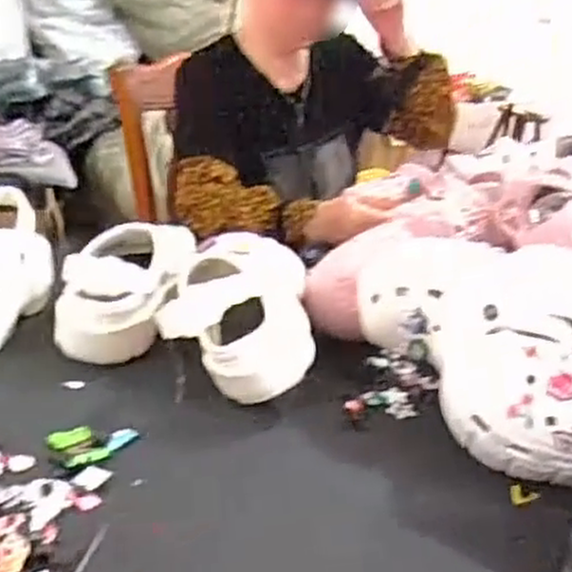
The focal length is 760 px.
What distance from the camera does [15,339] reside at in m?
0.790

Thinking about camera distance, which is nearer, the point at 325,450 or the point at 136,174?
the point at 325,450

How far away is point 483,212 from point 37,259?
616 mm

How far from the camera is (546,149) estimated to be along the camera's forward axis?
55.80 inches

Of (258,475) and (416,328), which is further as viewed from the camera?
(416,328)

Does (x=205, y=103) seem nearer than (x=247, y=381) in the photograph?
No

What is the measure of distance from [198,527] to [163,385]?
0.656 feet

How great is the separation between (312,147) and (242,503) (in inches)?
34.36

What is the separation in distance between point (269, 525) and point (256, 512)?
0.051 ft

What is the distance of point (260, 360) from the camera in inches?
27.13

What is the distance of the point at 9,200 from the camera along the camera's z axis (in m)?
0.843

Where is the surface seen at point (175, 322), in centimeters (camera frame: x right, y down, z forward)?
(-10.3, 3.5, 71.6)

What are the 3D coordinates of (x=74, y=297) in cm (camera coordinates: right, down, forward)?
(-20.9, 1.3, 76.8)

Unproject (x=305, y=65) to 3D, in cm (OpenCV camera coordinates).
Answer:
(3.5, -36.7, 132.0)

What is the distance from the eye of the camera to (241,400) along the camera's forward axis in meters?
0.703

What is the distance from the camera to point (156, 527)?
1.842ft

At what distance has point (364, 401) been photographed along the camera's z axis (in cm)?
73.7

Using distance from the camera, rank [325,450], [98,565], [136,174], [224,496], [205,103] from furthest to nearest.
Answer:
[136,174]
[205,103]
[325,450]
[224,496]
[98,565]

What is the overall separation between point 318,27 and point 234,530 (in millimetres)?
932

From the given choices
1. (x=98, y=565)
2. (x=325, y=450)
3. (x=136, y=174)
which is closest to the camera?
(x=98, y=565)

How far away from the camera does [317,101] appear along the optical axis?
1.347 m

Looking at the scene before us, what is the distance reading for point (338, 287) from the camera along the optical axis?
816mm

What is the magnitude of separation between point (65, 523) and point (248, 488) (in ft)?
0.478
